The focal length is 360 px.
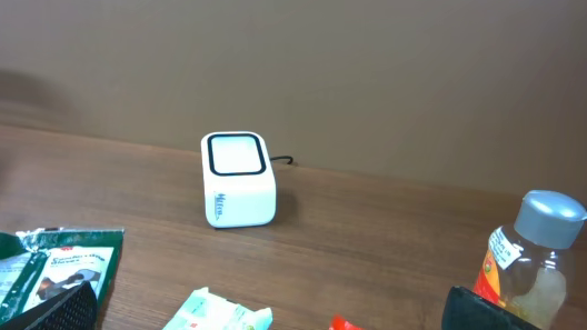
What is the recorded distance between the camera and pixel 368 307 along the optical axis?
35.0 centimetres

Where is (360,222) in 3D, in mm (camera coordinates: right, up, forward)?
(89, -78, 489)

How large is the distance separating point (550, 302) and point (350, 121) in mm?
414

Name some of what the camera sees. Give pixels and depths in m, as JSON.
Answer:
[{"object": "scanner", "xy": [238, 180], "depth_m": 0.440}]

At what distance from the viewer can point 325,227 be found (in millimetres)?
470

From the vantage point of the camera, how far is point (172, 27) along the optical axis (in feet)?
1.92

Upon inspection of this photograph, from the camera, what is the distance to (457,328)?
9.0 cm

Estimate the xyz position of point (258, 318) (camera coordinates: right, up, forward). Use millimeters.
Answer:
(-28, -124, 286)

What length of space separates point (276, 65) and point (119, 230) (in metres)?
0.34

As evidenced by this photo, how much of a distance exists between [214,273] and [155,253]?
0.07 m

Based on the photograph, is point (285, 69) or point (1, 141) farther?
point (1, 141)

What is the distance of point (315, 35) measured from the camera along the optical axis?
1.820ft

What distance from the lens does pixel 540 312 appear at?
8.80 inches

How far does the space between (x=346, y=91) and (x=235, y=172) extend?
24.1 centimetres

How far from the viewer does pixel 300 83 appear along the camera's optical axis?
0.59 meters

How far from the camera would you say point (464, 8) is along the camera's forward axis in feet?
1.67

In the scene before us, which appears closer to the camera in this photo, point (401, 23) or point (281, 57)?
point (401, 23)

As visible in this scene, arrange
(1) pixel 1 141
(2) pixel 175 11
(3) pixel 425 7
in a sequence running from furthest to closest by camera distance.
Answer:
(1) pixel 1 141, (2) pixel 175 11, (3) pixel 425 7
